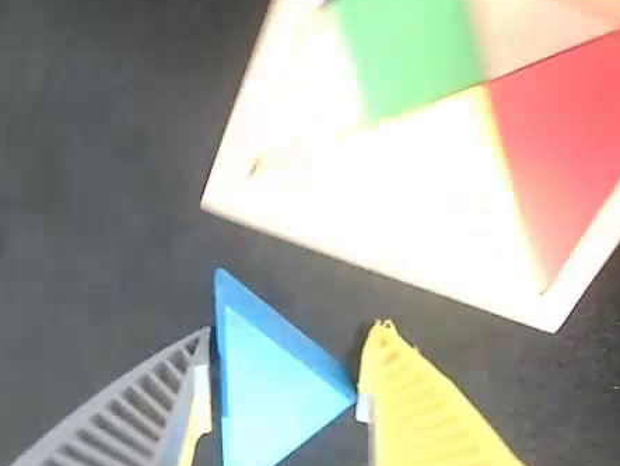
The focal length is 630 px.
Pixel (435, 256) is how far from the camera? About 204 mm.
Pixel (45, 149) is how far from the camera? About 191 mm.
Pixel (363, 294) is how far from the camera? About 212 mm.
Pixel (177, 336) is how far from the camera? About 217 mm.
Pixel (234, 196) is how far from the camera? About 197 mm.
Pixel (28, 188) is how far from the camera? About 196 mm.
